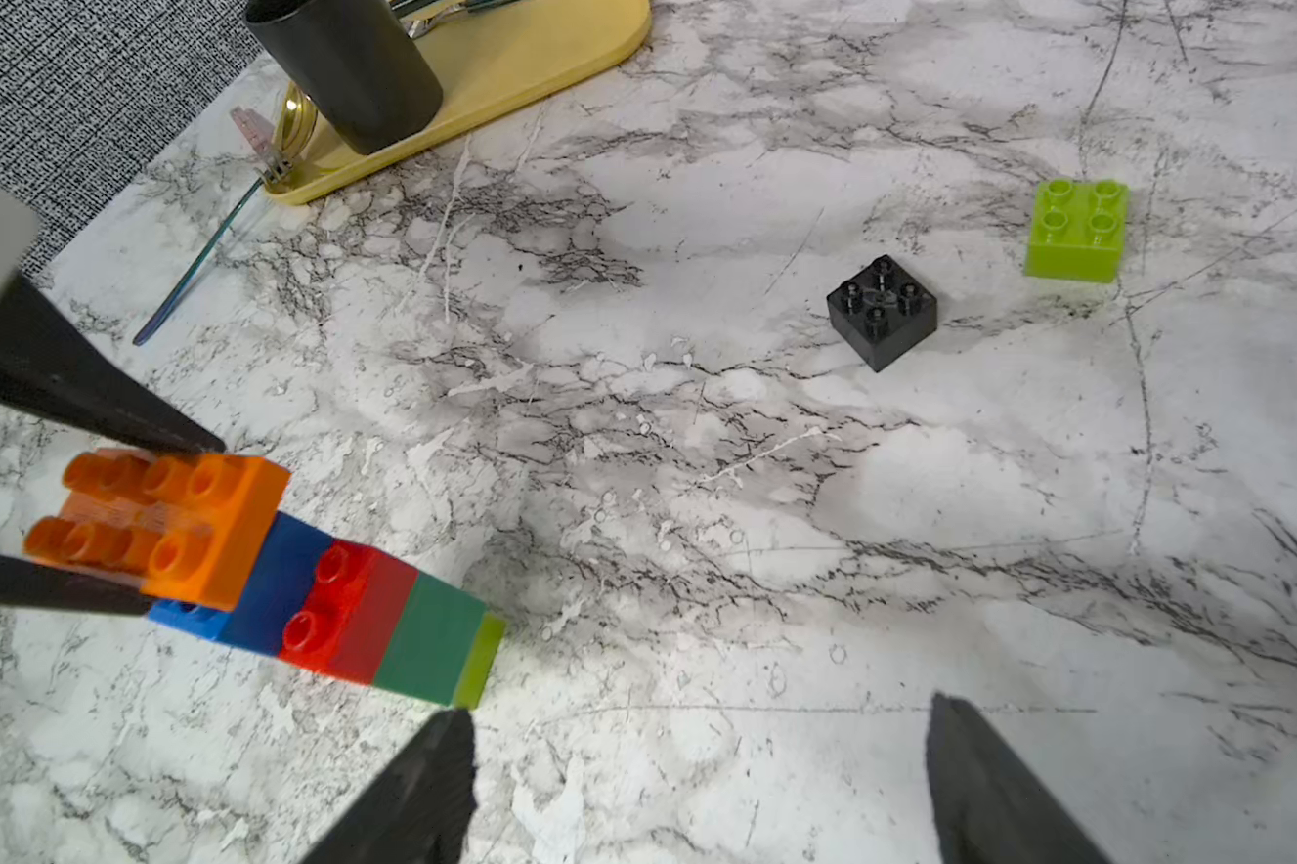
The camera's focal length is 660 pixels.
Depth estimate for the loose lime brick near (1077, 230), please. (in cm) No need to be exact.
About 26 centimeters

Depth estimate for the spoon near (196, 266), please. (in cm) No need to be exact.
About 47 centimeters

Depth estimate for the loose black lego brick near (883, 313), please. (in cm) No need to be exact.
About 26 centimeters

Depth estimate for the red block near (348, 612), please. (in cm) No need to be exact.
About 18 centimeters

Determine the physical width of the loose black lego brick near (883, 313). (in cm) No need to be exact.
About 4 centimeters

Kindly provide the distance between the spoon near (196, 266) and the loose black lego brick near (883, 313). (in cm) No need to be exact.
About 48 centimeters

